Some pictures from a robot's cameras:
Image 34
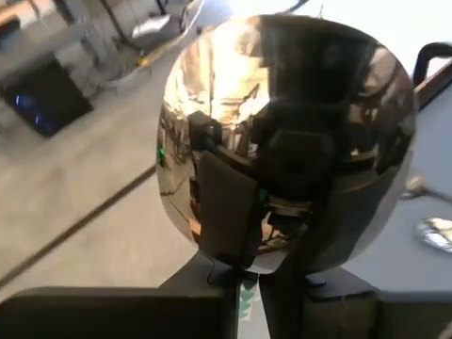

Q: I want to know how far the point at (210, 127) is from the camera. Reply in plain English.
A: The photo places the point at (210, 127) at a depth of 0.07 m.
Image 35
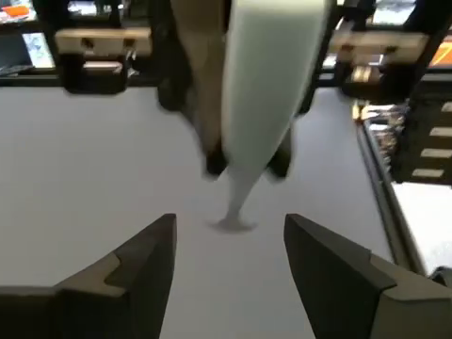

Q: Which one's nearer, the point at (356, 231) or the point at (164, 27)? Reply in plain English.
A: Looking at the point at (356, 231) and the point at (164, 27), the camera sits closer to the point at (164, 27).
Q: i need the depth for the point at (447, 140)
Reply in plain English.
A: The estimated depth of the point at (447, 140) from the camera is 0.56 m.
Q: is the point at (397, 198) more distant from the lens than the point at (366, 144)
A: nope
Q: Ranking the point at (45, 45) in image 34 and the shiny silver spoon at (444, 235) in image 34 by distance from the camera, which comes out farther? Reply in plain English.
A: For the point at (45, 45) in image 34 versus the shiny silver spoon at (444, 235) in image 34, the deeper object is the point at (45, 45) in image 34.
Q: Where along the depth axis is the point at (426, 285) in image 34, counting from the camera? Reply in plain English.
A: The distance from the camera to the point at (426, 285) in image 34 is 0.32 m.
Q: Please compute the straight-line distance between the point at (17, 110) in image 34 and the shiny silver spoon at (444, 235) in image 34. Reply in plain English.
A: The shiny silver spoon at (444, 235) in image 34 lies at a distance from the point at (17, 110) in image 34 of about 2.72 m.
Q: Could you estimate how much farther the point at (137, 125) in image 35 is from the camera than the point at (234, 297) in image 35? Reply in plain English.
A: Along the optical axis, the point at (137, 125) in image 35 is offset behind the point at (234, 297) in image 35 by 0.23 m.
